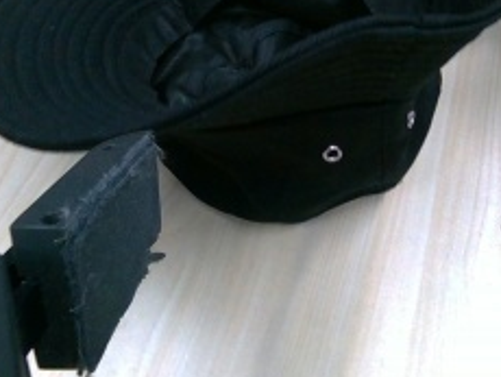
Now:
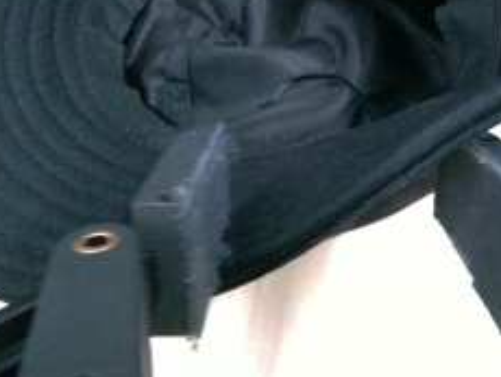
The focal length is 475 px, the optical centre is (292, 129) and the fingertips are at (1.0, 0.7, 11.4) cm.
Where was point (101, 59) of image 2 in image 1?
[136, 66]
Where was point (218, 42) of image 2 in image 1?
[230, 72]
